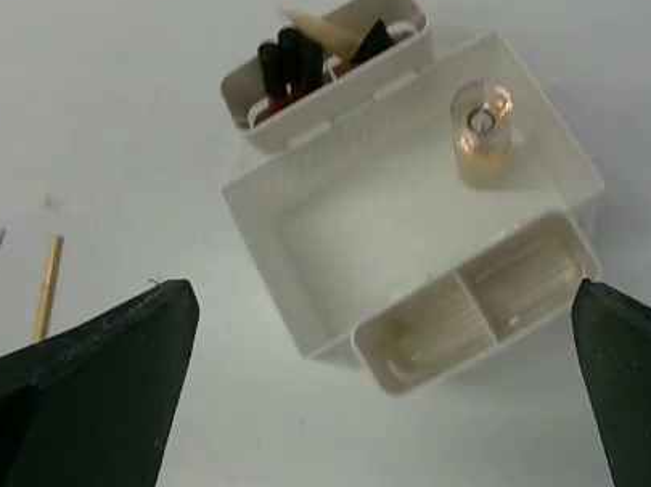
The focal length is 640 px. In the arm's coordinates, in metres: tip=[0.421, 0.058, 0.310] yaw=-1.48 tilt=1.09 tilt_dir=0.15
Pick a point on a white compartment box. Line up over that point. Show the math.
White compartment box: pixel (412, 266)
Going straight down, the gripper lands at: (444, 333)
Offset right in the picture ≈ -0.022 m
Offset up in the picture ≈ 0.048 m
Picture right, in the arm's axes = (cos(yaw), sin(yaw)) = (cos(-1.48), sin(-1.48)) = (0.091, -0.996)
Picture up, in the arm's axes = (-sin(yaw), cos(yaw)) = (0.996, 0.091)
Move = offset right * picture right + offset up * picture up = -0.022 * (0.091, -0.996) + 0.048 * (0.996, 0.091) = (0.046, 0.026) m
New position = tip + move = (0.421, 0.058) + (0.046, 0.026) = (0.467, 0.084) m
Length of the move = sqrt(0.046^2 + 0.026^2) = 0.053 m
Lined up already (within 0.02 m)? 0.053 >= 0.02, so no
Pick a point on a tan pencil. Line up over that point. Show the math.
Tan pencil: pixel (44, 309)
Going straight down, the gripper lands at: (444, 333)
Offset right in the picture ≈ -0.308 m
Offset up in the picture ≈ 0.020 m
Picture right, in the arm's axes = (cos(yaw), sin(yaw)) = (cos(-1.48), sin(-1.48)) = (0.091, -0.996)
Picture up, in the arm's axes = (-sin(yaw), cos(yaw)) = (0.996, 0.091)
Move = offset right * picture right + offset up * picture up = -0.308 * (0.091, -0.996) + 0.020 * (0.996, 0.091) = (-0.008, 0.309) m
New position = tip + move = (0.421, 0.058) + (-0.008, 0.309) = (0.413, 0.367) m
Length of the move = sqrt((-0.008)^2 + 0.309^2) = 0.309 m
Lined up already (within 0.02 m)? 0.309 >= 0.02, so no
